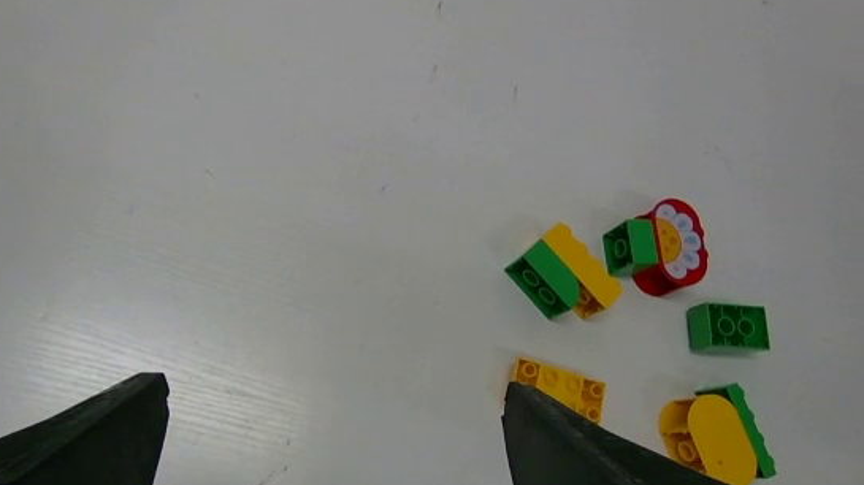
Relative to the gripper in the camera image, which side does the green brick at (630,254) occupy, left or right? right
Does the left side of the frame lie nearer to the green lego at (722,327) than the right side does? no
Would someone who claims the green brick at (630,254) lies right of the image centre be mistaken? no
